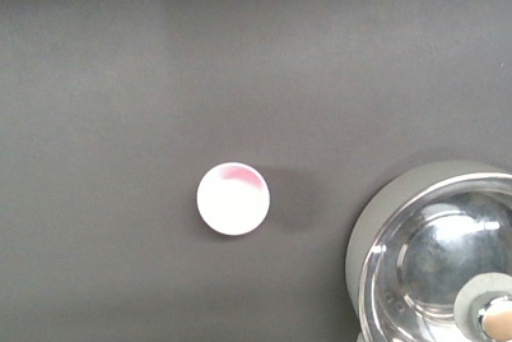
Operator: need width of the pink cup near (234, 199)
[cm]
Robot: About 8.5 cm
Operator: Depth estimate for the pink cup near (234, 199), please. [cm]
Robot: About 58.5 cm
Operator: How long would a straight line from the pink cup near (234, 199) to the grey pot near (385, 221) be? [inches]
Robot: About 7.6 in
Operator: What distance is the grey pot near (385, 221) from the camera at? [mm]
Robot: About 474 mm
